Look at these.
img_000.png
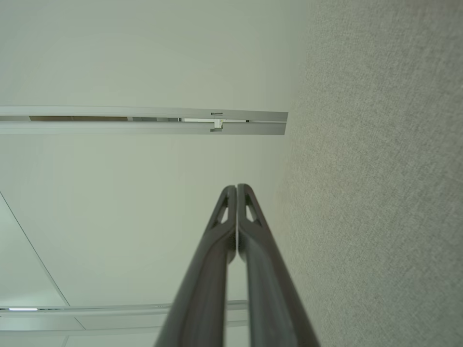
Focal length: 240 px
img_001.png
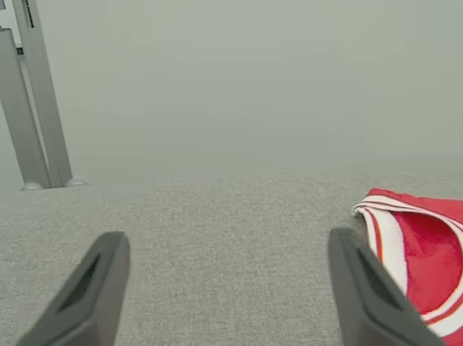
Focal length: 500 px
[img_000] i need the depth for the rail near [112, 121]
Roughly 71.4 cm.
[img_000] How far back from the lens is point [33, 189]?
Approximately 80.6 cm.
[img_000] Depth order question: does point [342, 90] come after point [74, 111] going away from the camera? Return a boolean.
false
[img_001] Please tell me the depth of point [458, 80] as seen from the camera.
Around 77.7 cm.
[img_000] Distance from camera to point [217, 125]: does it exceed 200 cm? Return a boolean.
false
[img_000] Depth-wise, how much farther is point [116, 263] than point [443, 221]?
About 90.6 cm further away.
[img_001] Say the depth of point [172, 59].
Estimated at 71.4 cm.
